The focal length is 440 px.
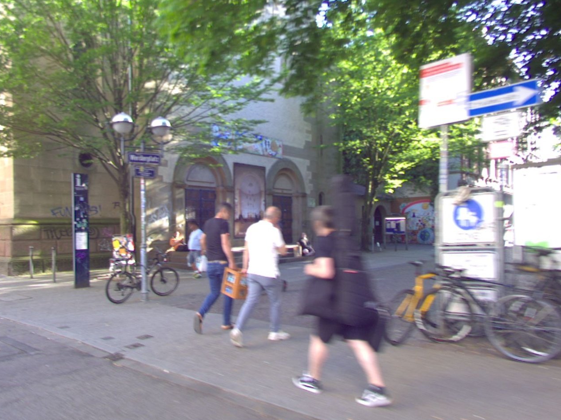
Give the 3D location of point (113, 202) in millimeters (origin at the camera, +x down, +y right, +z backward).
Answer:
(-277, -6183, -15941)

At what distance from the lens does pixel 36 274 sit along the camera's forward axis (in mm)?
12517

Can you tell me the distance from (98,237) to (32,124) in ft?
15.8

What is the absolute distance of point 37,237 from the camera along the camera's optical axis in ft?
44.6

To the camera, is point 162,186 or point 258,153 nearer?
point 162,186

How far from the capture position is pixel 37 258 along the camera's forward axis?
13.5 metres

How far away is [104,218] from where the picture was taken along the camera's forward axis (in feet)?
50.9

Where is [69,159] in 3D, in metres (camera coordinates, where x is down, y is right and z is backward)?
(-1.68, -7.21, -14.62)

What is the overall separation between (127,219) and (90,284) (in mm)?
3068

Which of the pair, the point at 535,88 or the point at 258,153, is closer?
the point at 535,88

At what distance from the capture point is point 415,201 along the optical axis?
3451cm

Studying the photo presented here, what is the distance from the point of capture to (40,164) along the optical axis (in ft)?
45.6

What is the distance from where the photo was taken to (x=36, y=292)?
937 centimetres

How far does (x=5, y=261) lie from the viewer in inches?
504

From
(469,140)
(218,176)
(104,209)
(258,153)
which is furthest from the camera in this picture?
(469,140)

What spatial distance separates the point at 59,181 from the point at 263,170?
9.63 meters

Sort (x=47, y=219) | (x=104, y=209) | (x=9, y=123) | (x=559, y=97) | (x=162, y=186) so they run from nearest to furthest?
(x=559, y=97)
(x=9, y=123)
(x=47, y=219)
(x=104, y=209)
(x=162, y=186)

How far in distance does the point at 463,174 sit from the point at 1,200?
2905 cm

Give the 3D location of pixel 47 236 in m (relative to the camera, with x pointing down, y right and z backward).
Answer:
(0.82, -7.60, -13.85)

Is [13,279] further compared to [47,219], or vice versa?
[47,219]

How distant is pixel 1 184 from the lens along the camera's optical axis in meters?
13.8

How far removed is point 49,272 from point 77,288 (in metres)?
4.20

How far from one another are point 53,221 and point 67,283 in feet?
13.3
